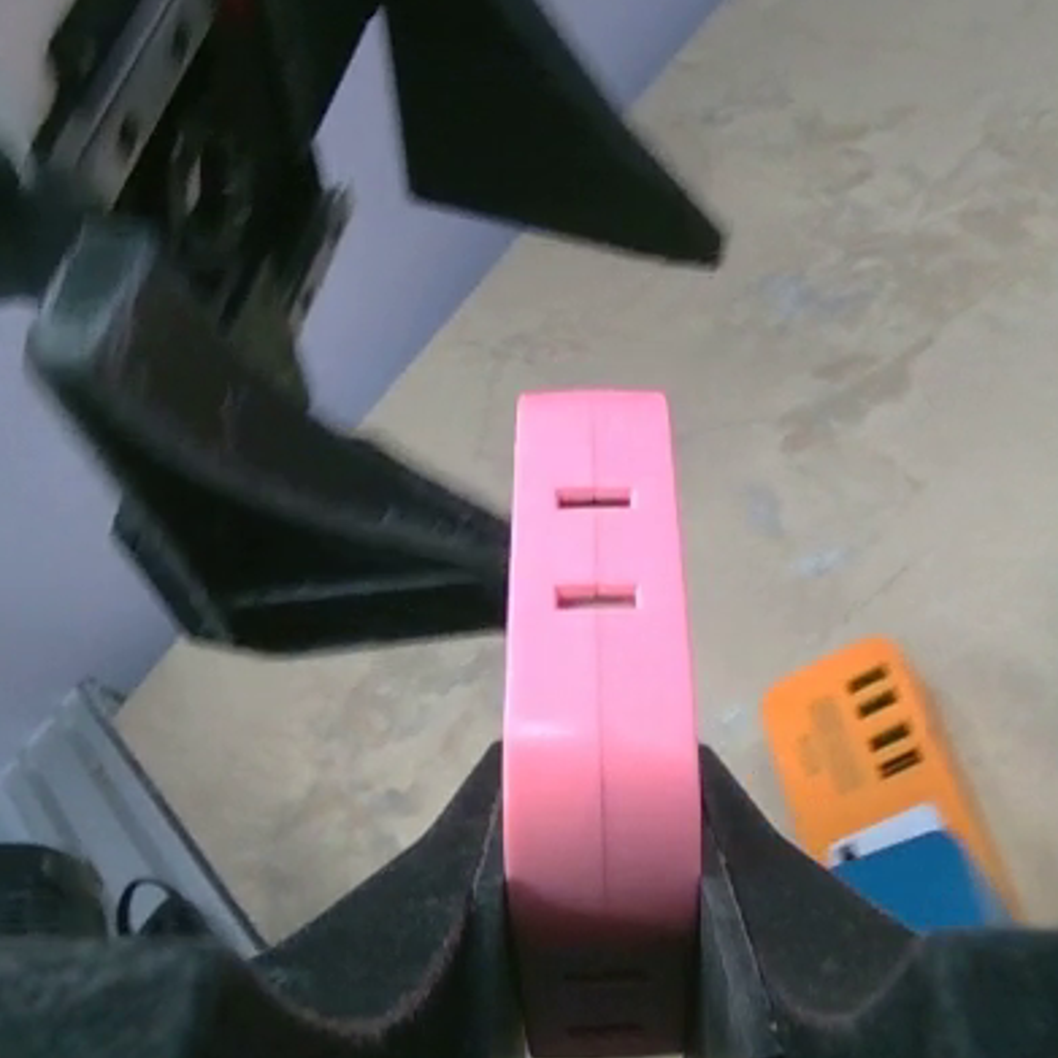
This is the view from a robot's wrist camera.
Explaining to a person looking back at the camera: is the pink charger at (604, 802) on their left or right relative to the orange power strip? right
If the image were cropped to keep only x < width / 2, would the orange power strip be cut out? yes
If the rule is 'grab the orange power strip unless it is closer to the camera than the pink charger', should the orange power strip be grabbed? yes
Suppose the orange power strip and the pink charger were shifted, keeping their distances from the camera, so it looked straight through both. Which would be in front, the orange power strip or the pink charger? the pink charger
